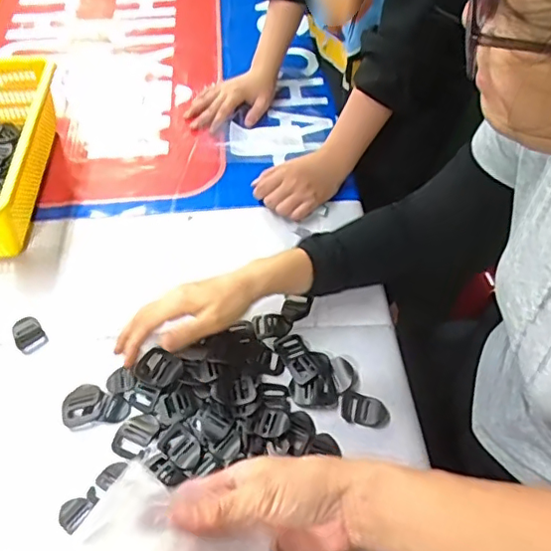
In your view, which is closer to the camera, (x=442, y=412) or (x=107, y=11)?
(x=442, y=412)

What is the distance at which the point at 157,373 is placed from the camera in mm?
584

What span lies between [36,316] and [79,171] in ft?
0.807

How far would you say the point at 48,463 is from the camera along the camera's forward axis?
1.765 ft

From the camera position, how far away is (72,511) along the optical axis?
0.507 m

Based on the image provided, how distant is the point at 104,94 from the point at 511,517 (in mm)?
825

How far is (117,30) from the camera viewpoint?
1.014 metres

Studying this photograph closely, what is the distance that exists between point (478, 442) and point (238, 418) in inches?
10.16

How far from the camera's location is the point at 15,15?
104.7 cm

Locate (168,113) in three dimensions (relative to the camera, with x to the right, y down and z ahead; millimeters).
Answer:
(-159, -240, 854)

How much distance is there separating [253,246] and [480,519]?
17.91 inches

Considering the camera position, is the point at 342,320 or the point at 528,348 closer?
the point at 528,348

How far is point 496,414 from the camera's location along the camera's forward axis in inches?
23.90

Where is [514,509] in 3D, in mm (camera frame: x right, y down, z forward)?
(129, 127, 311)

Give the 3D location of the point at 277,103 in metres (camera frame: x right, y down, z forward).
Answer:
(0.004, -0.258, 0.863)

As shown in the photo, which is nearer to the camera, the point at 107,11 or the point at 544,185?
the point at 544,185

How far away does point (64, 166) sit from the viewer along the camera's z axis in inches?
31.79

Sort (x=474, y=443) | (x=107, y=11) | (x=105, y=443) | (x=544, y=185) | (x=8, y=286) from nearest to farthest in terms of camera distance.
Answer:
(x=544, y=185) < (x=105, y=443) < (x=474, y=443) < (x=8, y=286) < (x=107, y=11)

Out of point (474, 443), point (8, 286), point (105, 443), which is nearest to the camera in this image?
point (105, 443)

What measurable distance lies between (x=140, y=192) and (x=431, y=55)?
393mm

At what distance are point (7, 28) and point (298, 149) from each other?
24.25 inches

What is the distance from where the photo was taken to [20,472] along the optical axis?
535mm

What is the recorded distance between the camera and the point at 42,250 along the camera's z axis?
701 mm
